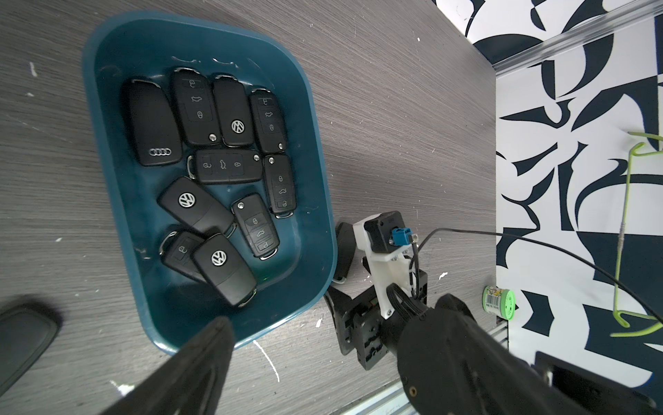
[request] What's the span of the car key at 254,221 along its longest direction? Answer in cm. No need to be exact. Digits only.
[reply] 7
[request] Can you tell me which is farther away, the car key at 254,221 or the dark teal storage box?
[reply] car key
